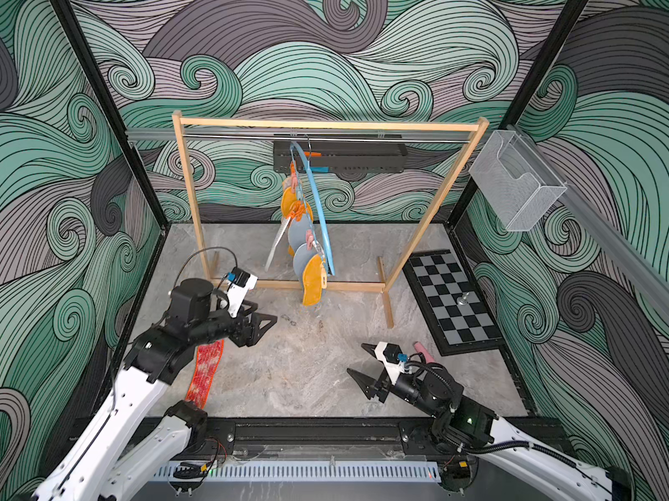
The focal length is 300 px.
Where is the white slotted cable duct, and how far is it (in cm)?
(218, 471), 71.1 cm
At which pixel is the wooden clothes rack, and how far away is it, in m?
(384, 284), 0.991 m
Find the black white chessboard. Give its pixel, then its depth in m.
(455, 316), 0.925 m
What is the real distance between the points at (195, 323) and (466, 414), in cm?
56.2
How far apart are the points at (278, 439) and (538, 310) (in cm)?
78.7
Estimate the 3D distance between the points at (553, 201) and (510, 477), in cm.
66.6
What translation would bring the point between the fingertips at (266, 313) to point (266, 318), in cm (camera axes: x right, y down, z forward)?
0.6, -0.1, -5.5
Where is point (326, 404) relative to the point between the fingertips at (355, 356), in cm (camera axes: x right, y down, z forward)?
-6.3, 14.9, 6.0
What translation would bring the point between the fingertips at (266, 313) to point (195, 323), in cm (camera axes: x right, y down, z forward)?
-11.6, -1.2, -13.7
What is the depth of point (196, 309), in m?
0.52
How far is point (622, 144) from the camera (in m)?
0.63
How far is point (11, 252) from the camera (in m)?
0.60
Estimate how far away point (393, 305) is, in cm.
99.2
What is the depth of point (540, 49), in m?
0.81
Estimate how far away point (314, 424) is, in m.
0.78
